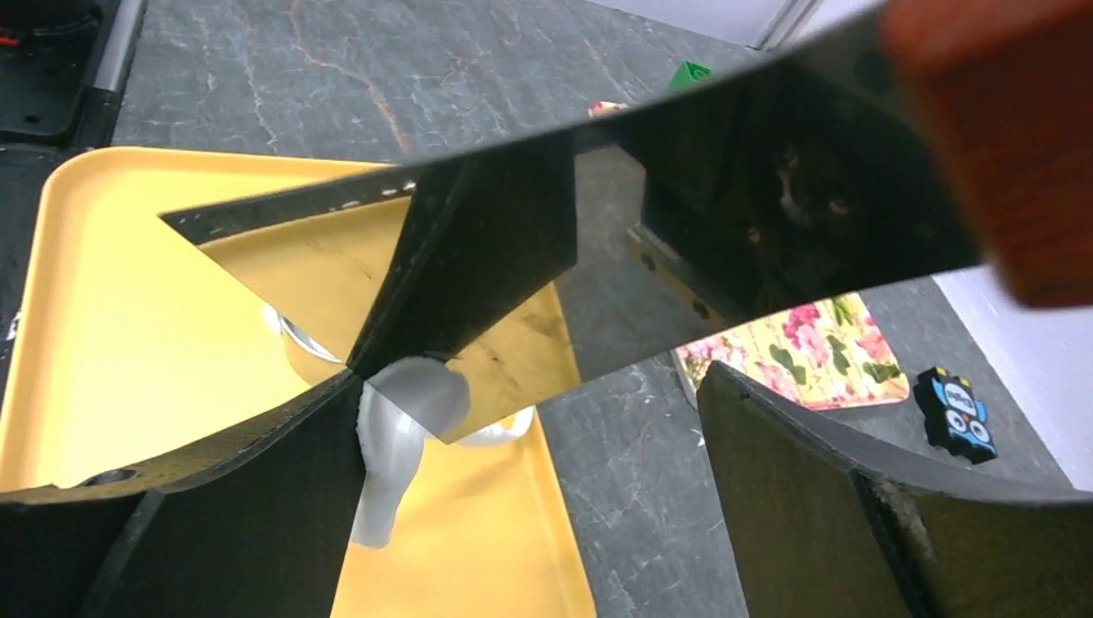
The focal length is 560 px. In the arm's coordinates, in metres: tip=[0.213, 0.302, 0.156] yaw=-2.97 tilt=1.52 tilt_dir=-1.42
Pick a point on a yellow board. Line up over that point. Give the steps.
Yellow board: pixel (150, 363)
Spot straight below the gripper: (420, 518)
Offset right in the image: about -0.131 m
Offset up in the image: about 0.055 m
Image right, in the arm's axes = (cos(yaw), sin(yaw)) = (cos(-2.97), sin(-2.97)) = (-0.985, -0.171)
Image up, in the arm's axes = (-sin(yaw), cos(yaw)) = (0.171, -0.985)
Move = offset right * image right + offset up * image up = -0.131 * (-0.985, -0.171) + 0.055 * (0.171, -0.985) = (0.138, -0.032) m
Target = tip + move = (0.213, 0.302) + (0.138, -0.032) = (0.351, 0.270) m
Length of the move = sqrt(0.138^2 + (-0.032)^2) = 0.142 m
Lined up already (within 0.02 m)? 0.142 >= 0.02, so no
